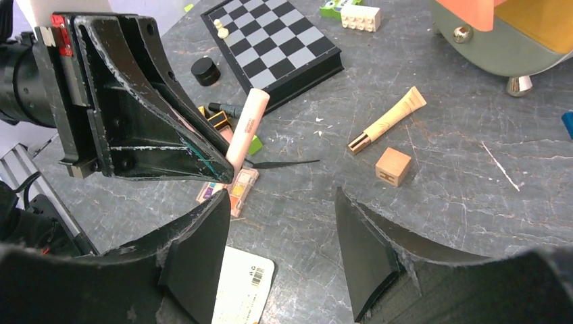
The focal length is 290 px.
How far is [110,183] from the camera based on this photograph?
0.501 metres

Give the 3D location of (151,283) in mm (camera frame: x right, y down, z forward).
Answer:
(-29, 26, 62)

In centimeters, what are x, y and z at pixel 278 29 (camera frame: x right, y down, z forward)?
(-1.1, -23.6, 51.3)

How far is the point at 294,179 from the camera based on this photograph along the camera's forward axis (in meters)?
0.400

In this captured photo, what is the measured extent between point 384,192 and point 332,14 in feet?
1.195

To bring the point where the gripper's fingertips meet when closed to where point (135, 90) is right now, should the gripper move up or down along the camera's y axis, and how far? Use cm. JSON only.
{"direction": "up", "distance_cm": 5.9}

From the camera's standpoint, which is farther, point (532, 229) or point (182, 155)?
point (532, 229)

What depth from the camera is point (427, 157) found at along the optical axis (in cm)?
35.9

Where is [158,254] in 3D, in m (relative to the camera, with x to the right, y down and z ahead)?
(-0.030, 0.022, 0.070)

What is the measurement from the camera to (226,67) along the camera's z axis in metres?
0.566

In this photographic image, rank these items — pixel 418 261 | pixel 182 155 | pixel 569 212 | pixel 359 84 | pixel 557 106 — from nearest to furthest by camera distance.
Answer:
pixel 418 261, pixel 182 155, pixel 569 212, pixel 557 106, pixel 359 84

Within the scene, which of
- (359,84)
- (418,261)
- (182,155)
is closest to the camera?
(418,261)

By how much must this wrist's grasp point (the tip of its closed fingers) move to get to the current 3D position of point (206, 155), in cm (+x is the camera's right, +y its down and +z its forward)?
(-5.1, -2.2, 4.4)

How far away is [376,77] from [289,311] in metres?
0.347

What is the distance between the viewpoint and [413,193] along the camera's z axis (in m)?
0.343

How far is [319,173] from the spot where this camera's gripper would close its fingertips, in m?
0.247

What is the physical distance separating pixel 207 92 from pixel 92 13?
380mm

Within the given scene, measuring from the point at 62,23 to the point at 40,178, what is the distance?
1.826ft

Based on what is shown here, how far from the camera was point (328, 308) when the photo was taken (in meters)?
0.309

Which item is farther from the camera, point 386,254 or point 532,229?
point 532,229

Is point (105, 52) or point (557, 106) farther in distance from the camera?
point (557, 106)

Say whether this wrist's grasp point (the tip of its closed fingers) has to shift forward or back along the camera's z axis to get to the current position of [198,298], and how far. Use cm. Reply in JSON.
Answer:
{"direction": "back", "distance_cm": 5.4}

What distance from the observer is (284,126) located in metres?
0.450

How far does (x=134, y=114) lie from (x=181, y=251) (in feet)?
0.459

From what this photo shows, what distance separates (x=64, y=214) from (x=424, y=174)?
0.568 m

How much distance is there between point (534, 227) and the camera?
29.1cm

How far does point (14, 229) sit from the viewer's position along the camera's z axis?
0.418m
